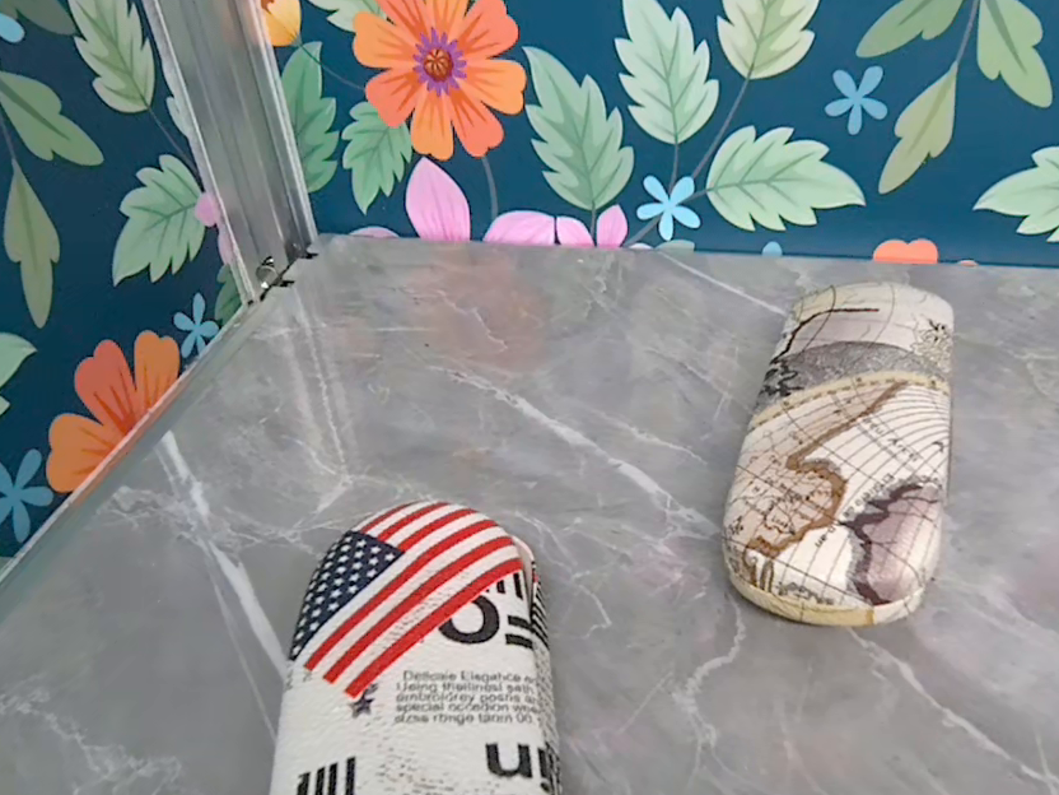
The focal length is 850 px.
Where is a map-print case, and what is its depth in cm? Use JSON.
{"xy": [847, 449], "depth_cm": 24.3}
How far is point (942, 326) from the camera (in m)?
0.288
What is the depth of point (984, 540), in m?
0.279
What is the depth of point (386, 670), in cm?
19.7
